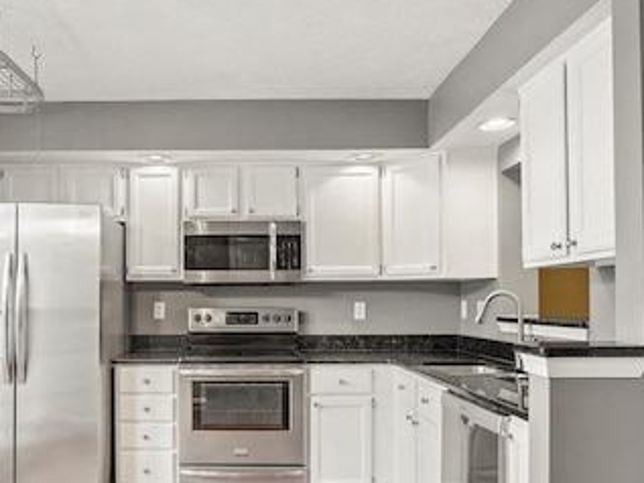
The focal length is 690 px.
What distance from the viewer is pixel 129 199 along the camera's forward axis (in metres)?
4.48

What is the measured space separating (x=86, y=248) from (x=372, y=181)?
1.93 metres

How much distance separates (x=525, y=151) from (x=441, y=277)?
148cm

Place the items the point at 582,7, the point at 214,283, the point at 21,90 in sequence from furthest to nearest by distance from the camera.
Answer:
the point at 214,283 > the point at 21,90 > the point at 582,7

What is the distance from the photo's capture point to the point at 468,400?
2.79 meters

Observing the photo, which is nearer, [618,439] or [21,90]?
[618,439]

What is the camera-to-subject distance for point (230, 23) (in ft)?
10.4

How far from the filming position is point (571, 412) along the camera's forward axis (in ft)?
6.66

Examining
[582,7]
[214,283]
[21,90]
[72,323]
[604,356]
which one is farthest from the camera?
[214,283]

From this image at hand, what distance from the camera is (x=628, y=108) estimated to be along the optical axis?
222 cm

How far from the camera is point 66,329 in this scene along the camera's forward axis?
375 centimetres

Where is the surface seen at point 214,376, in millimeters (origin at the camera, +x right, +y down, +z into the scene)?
(-651, 817, 4066)

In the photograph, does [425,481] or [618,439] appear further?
[425,481]

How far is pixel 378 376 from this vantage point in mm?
4269

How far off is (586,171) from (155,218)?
2.72 metres

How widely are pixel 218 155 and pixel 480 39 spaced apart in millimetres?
1701

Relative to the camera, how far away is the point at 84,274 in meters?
3.78

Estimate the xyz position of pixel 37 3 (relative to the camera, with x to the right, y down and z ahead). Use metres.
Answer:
(-1.20, -1.00, 2.84)

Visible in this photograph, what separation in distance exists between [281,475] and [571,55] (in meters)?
2.68

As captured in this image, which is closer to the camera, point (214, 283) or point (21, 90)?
point (21, 90)

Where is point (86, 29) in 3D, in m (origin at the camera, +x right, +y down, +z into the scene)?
(-1.09, -0.98, 3.15)

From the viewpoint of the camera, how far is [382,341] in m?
4.91

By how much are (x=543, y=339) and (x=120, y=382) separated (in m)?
2.38
